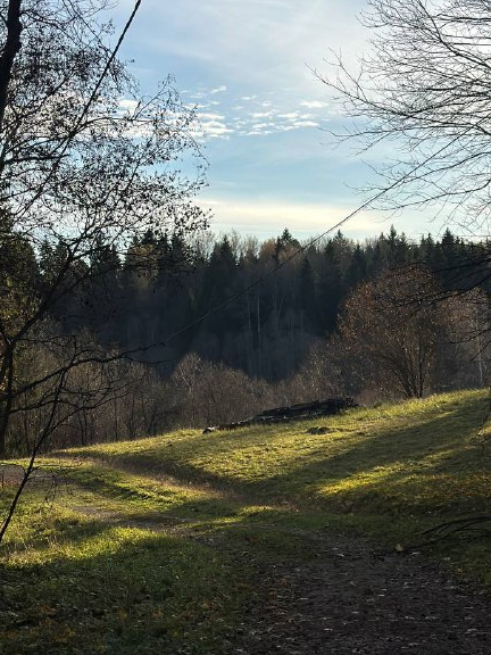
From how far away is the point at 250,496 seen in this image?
21.0 metres

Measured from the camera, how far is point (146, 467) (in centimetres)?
2935

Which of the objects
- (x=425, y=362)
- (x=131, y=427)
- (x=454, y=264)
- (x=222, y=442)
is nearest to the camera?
(x=454, y=264)

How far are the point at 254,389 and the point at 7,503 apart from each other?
46.4m

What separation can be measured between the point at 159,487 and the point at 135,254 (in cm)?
1592

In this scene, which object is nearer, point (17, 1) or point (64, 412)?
point (17, 1)

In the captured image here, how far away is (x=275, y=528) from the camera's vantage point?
14020mm

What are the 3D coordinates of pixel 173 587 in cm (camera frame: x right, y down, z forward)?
(-84, 305, 896)

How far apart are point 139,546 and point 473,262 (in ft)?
22.8

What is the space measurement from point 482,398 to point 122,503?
13765mm

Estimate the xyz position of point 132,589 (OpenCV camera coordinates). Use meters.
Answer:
(-1.28, 2.98, 8.72)

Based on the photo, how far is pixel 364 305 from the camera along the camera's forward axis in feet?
125

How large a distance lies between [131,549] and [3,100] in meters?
7.09

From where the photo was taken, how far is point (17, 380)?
911cm

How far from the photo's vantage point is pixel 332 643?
279 inches

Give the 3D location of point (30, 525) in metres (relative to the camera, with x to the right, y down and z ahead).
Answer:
(-4.35, 4.00, 15.50)

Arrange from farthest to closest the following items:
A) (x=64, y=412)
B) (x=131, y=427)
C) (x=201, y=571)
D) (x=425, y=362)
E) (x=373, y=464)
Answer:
(x=131, y=427) → (x=64, y=412) → (x=425, y=362) → (x=373, y=464) → (x=201, y=571)

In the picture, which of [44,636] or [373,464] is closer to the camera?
[44,636]

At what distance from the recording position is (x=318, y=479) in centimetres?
2024

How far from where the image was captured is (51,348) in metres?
8.46

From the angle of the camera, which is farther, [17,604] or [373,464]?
[373,464]

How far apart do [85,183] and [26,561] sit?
5.31 metres

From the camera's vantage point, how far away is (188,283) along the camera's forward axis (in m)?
8.85
